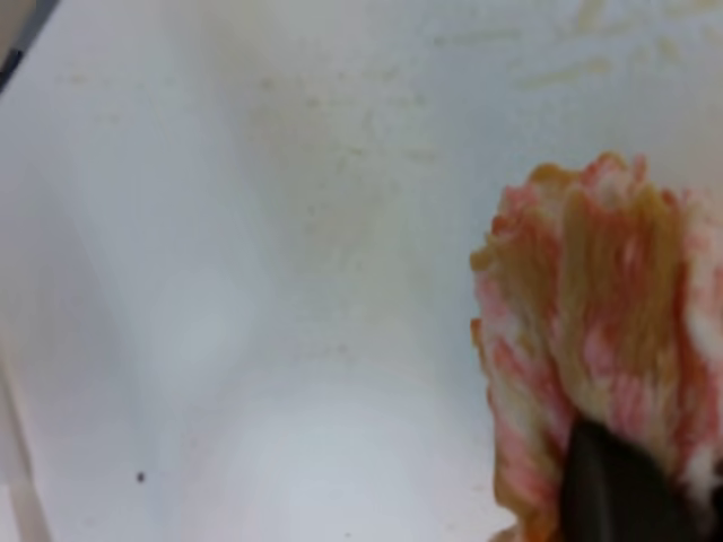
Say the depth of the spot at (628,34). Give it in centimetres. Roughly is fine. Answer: 16 cm.
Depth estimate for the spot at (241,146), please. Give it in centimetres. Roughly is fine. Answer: 22 cm.
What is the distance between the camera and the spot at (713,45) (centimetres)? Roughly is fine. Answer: 15 cm.
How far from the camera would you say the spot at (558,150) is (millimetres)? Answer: 168 mm.
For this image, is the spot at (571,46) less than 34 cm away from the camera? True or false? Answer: True.
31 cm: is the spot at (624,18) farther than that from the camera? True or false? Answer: False.
